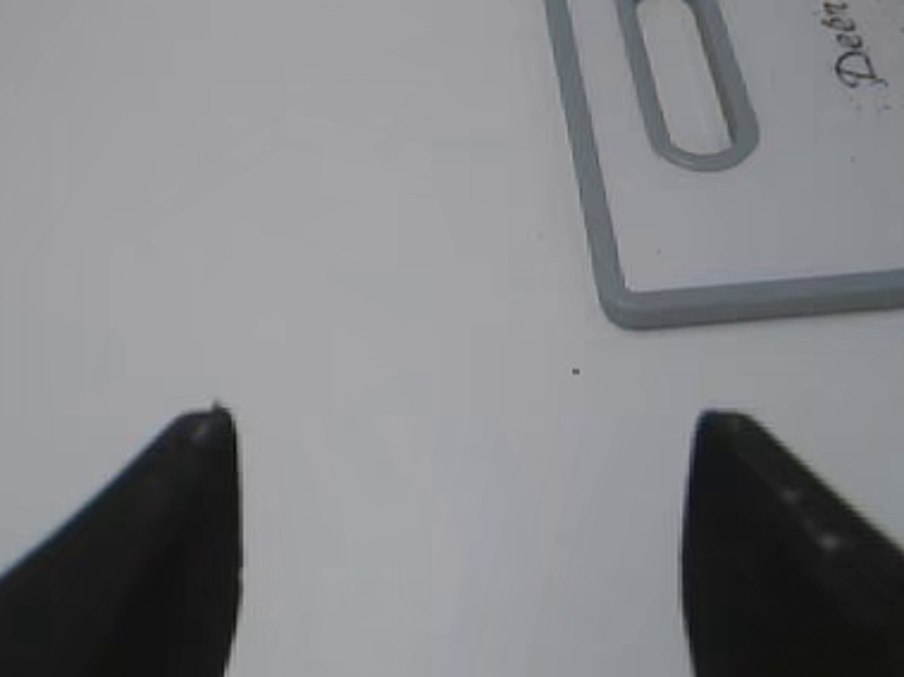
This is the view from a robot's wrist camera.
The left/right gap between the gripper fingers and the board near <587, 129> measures 52 mm to the right.
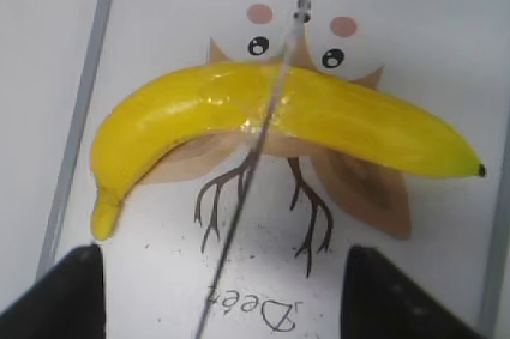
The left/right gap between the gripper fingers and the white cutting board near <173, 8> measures 24 mm to the left.
